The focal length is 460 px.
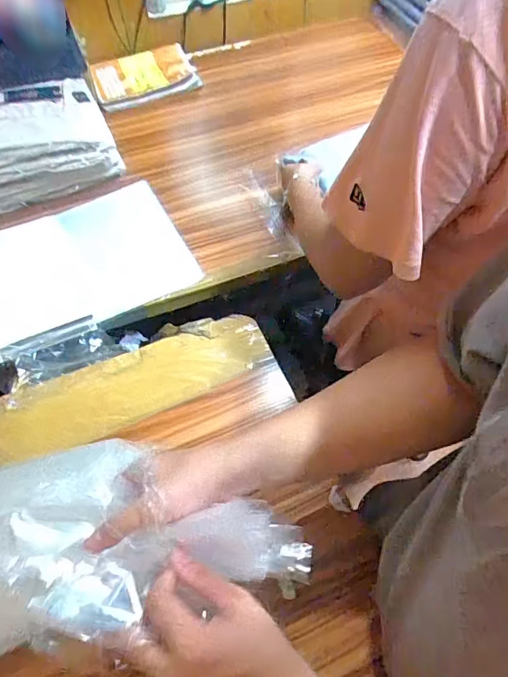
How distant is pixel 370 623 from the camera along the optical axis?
1.523 feet

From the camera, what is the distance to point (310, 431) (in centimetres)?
39.6

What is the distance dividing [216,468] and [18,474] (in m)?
0.206

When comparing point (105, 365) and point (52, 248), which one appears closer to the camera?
point (105, 365)

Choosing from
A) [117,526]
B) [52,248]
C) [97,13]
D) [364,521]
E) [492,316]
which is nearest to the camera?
[492,316]

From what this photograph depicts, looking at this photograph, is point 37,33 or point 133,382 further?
point 37,33

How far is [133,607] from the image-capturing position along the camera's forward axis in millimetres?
345

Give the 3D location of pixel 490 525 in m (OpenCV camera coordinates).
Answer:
(0.134, 0.106, 0.264)

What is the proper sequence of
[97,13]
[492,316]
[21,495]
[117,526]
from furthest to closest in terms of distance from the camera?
[97,13], [21,495], [117,526], [492,316]

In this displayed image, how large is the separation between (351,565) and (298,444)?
19.2cm

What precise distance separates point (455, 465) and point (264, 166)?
0.634 metres

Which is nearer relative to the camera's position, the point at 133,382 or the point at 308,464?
the point at 308,464

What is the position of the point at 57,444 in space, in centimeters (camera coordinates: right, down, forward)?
(-23.3, 12.6, 55.1)

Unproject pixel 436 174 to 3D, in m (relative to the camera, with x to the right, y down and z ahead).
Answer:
(0.139, -0.125, 0.354)

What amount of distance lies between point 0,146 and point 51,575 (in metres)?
0.569

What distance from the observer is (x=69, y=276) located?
766 mm

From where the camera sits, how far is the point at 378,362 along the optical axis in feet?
1.388

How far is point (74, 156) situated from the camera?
27.30 inches

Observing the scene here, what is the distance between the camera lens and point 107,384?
0.595 meters

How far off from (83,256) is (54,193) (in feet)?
0.365

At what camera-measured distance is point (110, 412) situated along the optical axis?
1.886 feet

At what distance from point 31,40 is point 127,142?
0.203 m

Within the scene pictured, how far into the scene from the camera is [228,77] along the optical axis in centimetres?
93.3
